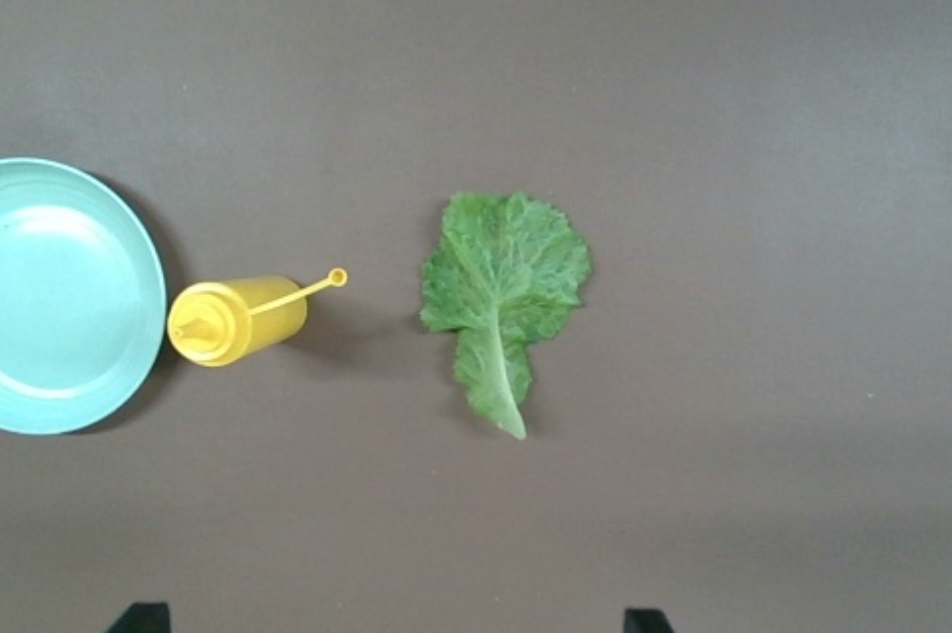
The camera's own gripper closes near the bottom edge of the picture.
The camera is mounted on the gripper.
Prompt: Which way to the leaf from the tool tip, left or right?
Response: Looks like right.

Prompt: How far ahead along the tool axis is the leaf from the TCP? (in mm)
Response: The leaf is 387 millimeters ahead.

